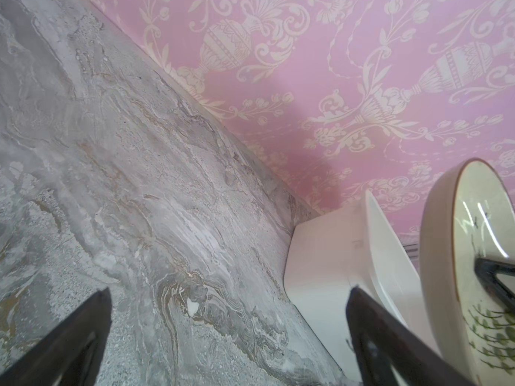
Does the cream plate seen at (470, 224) lie left or right of the jaws?

I'm going with right.

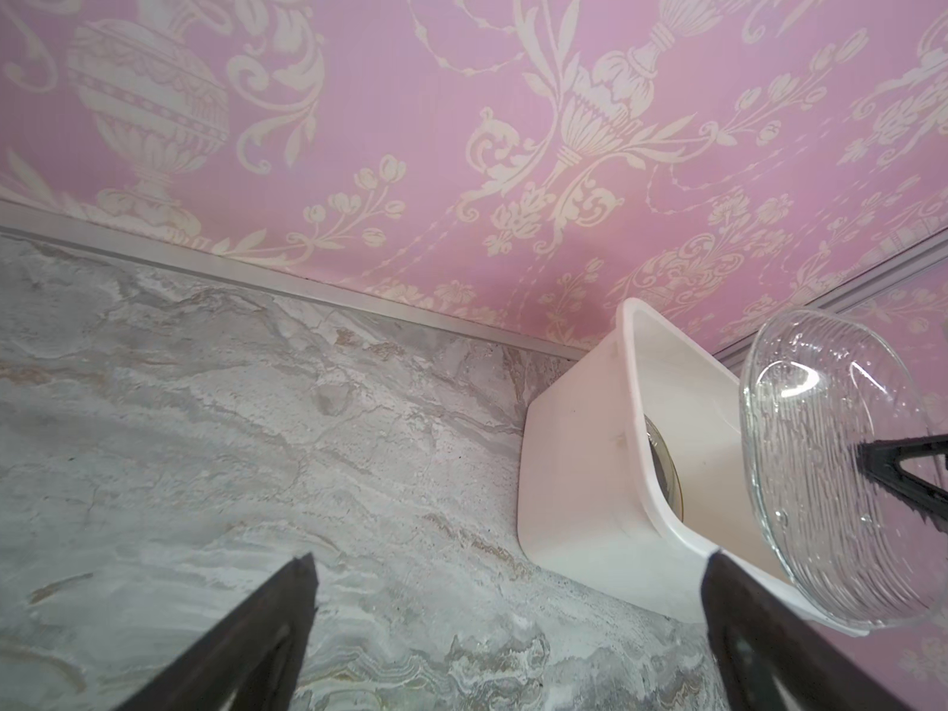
Does the white plastic bin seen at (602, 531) lie left or right of the jaws?

I'm going with right.

